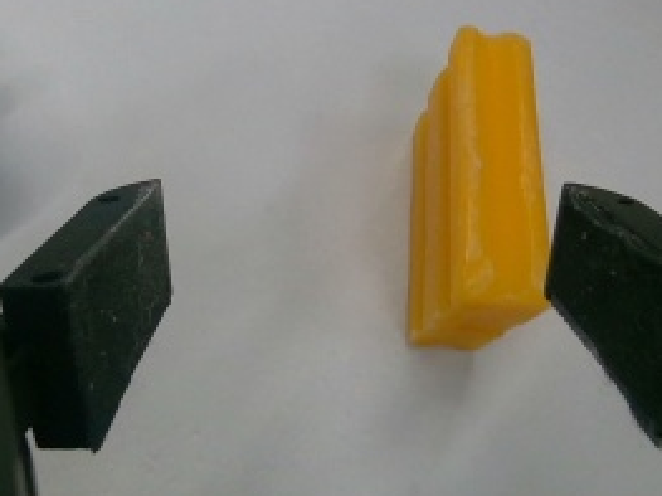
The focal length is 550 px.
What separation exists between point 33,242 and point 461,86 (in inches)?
7.16

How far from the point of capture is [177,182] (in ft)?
0.790

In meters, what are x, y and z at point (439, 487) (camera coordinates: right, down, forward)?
(0.039, 0.087, 0.202)

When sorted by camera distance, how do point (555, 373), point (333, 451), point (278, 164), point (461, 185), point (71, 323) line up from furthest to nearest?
point (278, 164) > point (555, 373) > point (333, 451) > point (461, 185) > point (71, 323)

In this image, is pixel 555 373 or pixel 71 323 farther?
pixel 555 373

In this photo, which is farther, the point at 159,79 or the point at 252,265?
the point at 159,79

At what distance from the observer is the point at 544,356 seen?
0.227 m

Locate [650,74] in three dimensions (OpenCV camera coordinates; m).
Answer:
(0.173, -0.094, 0.293)

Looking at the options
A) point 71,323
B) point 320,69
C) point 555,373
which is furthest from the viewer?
point 320,69

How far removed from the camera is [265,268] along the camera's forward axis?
0.229 meters

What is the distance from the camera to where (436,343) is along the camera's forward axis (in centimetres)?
21.3

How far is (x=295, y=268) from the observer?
0.757 ft

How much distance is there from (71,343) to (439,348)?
17.2 cm

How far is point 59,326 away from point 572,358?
209 millimetres

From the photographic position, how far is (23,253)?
0.729 feet

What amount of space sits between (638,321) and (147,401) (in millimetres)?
173

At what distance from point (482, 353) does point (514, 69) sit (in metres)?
0.112

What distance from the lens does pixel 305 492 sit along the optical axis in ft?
0.647

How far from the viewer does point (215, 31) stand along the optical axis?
27.5cm

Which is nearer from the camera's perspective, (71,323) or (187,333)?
(71,323)

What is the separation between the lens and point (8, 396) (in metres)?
0.061

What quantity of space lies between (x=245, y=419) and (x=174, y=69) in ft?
0.552

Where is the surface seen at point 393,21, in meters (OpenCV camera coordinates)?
(0.033, -0.121, 0.287)
